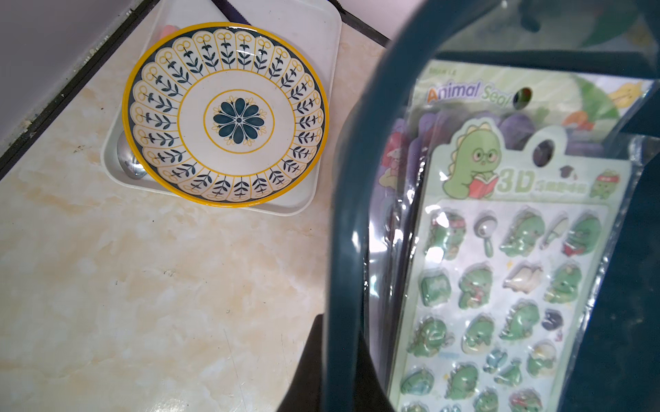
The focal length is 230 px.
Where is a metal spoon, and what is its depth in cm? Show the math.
Pixel: (124, 155)
Endpoints: (117, 140), (139, 178)
Size in the image = √((139 - 117)² + (178 - 140)²) = 44 px
Actual size ≈ 4.3 cm
Distance from the camera = focal length × actual size / size in the image = 230 × 4.3 / 44 = 22.5 cm
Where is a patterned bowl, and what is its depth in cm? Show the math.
Pixel: (225, 102)
Endpoints: (225, 22), (225, 206)
Size in the image = 206 - 22 = 184 px
Actual size ≈ 20.8 cm
Distance from the camera = focal length × actual size / size in the image = 230 × 20.8 / 184 = 26.0 cm
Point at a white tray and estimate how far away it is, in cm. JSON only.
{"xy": [306, 22], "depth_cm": 33.1}
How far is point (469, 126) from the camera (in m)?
0.09
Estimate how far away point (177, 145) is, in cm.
24.6
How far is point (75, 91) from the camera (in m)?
0.25
